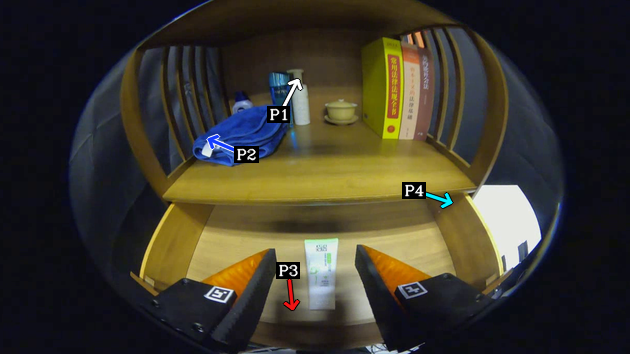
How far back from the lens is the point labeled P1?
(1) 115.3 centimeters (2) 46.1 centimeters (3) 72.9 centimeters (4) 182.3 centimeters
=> 2
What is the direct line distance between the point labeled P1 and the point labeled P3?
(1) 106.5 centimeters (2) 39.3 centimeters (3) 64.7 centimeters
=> 3
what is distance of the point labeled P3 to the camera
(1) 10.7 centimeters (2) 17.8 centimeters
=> 2
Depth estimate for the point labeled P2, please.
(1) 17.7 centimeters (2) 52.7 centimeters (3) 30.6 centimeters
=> 3
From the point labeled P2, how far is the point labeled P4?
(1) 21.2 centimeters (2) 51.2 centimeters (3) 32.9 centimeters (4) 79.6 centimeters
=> 2
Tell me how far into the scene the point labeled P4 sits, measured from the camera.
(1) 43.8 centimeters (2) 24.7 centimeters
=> 2
